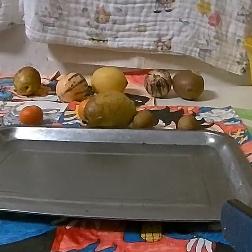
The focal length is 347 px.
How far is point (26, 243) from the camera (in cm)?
24.0
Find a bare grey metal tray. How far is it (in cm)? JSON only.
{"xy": [101, 170], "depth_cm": 36.0}
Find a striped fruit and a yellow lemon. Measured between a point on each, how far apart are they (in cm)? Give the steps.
Striped fruit: pixel (72, 87), depth ≈ 56.3 cm
Yellow lemon: pixel (109, 79), depth ≈ 59.2 cm
Difference across the image ≈ 6.3 cm
Depth difference = 59.2 − 56.3 = 2.9 cm
Straight-line distance = √(difference across the image² + depth difference²) = √(6.3² + 2.9²) = 6.9 cm
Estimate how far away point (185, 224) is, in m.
0.260
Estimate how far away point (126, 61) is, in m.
0.674
